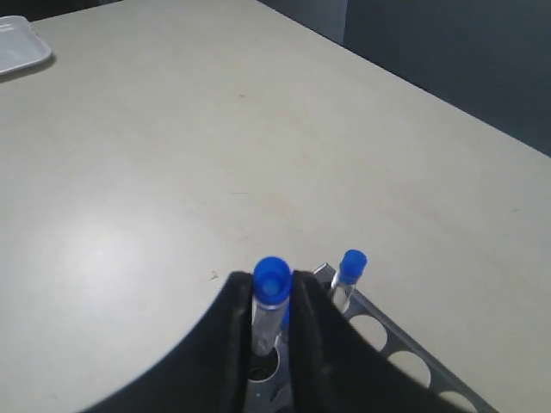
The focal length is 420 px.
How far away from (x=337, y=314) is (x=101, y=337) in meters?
0.268

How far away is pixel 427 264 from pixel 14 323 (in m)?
0.323

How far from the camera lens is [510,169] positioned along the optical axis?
44.3 cm

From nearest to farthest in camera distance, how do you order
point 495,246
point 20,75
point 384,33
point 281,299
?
point 281,299
point 495,246
point 20,75
point 384,33

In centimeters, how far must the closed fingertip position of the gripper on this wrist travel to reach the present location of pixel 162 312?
22.6

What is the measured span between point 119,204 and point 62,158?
0.104 m

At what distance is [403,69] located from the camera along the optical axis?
0.982 metres

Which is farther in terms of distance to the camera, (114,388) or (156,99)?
(156,99)

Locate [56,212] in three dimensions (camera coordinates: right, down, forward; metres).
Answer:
(-0.203, 0.021, 0.398)

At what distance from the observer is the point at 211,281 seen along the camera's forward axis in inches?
13.44

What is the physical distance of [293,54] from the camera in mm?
638

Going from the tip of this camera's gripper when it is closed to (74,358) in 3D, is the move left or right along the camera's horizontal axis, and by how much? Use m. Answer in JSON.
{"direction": "left", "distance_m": 0.138}

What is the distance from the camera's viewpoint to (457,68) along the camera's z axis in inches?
33.40

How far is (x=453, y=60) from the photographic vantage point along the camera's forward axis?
0.850 m

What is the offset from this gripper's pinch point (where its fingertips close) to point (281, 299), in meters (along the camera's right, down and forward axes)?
(0.002, -0.003, -0.008)

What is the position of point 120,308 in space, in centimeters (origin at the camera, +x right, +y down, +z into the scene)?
(-11.7, 9.1, 32.4)

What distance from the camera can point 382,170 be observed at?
440 mm

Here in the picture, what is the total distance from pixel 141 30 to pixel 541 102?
67.9 centimetres

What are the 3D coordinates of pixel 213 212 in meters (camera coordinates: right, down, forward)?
(-0.057, 0.022, 0.398)

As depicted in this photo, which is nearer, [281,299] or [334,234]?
[281,299]

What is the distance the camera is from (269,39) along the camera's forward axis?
67.9 centimetres

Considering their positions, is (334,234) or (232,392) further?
(334,234)

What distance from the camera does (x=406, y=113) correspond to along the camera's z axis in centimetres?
52.0

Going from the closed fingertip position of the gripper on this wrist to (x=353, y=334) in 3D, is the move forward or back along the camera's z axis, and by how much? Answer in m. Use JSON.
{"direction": "back", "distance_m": 0.035}

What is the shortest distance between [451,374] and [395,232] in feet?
0.625

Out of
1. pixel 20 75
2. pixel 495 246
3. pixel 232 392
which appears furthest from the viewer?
pixel 20 75
